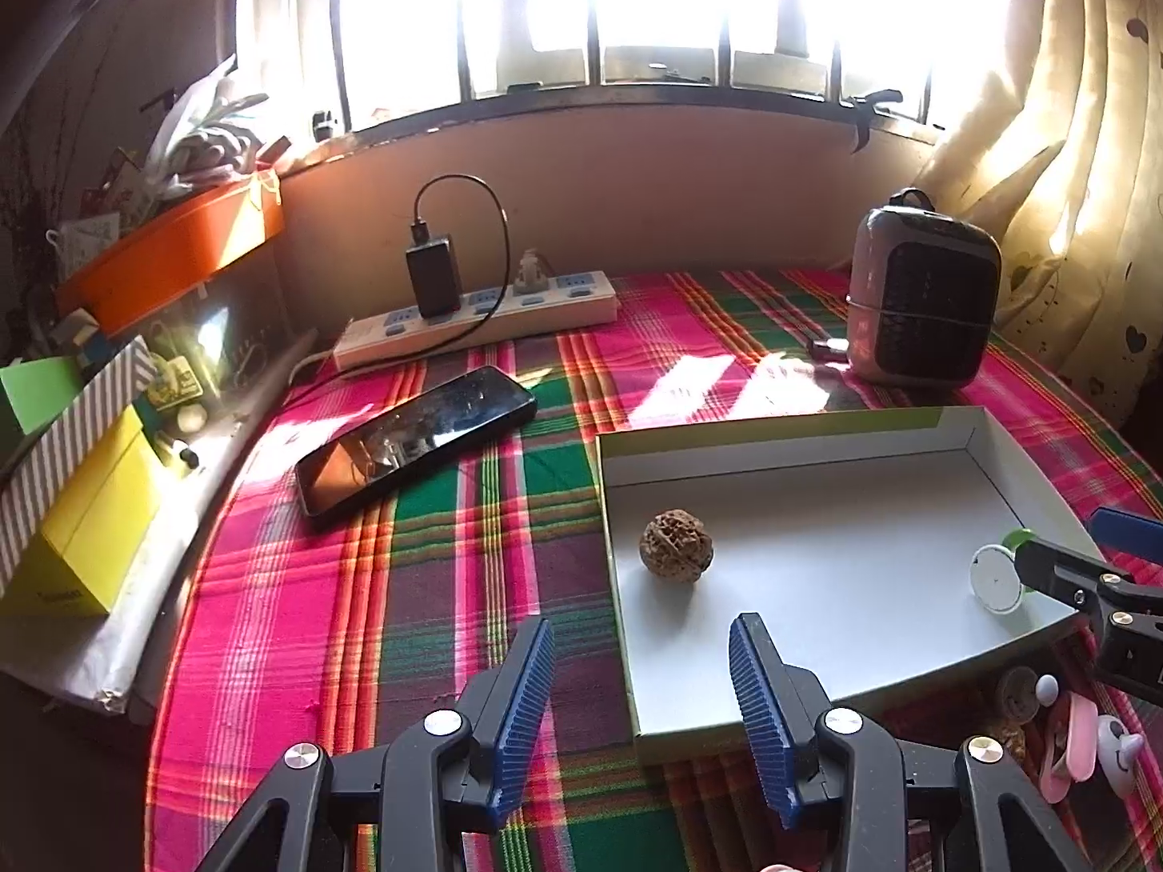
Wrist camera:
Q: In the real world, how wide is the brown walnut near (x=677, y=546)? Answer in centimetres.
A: 3.0cm
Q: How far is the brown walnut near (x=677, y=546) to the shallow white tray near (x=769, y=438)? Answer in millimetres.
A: 87mm
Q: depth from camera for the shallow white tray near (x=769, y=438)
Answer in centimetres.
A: 24.2cm
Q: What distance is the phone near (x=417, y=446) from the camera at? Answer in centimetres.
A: 26.7cm
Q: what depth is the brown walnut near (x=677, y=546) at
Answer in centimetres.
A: 19.3cm
